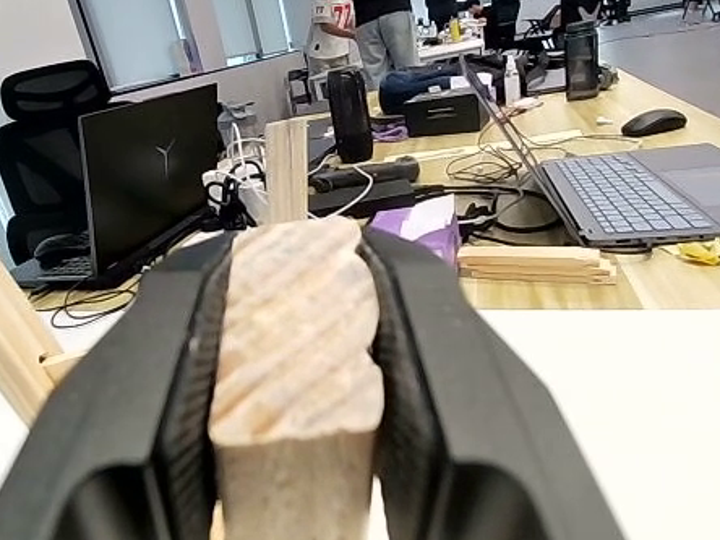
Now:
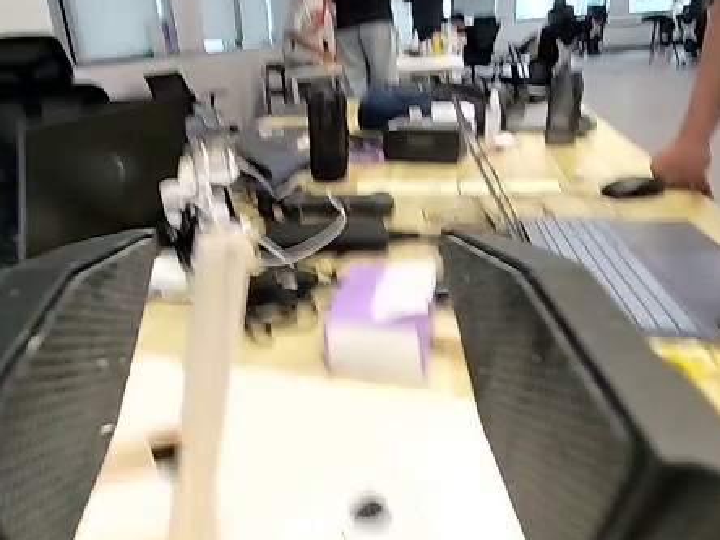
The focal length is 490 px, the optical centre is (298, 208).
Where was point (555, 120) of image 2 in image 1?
[574, 77]
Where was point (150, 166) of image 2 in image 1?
[190, 159]
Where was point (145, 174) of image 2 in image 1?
[187, 167]
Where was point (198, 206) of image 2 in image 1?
[236, 180]
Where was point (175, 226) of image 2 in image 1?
[218, 199]
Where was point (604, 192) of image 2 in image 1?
[624, 130]
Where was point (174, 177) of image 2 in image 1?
[211, 165]
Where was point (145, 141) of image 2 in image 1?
[182, 131]
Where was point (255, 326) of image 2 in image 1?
hidden
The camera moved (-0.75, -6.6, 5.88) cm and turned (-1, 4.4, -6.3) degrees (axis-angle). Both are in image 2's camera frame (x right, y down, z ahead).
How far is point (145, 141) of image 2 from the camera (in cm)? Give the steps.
Same point in image 1: (182, 131)
Lens distortion: small
With the camera's turn undone = (182, 131) rotated by (1, -4.4, 6.3) degrees = (151, 106)
Shift in y = 106 − 141 = -35 px
Pixels from centre = 106 − 208 = -102 px
Depth = (focal length × move down − pixels from centre × move ahead) / shift = (490 × (-6.6) − (-102) × 5.88) / (-35) = (-3234 − (-599.76)) / (-35) = -2634.24 / (-35) = 75.3 cm
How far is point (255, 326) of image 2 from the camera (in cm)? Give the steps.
Same point in image 1: hidden, so can't triangulate
Depth ≈ 56.6 cm
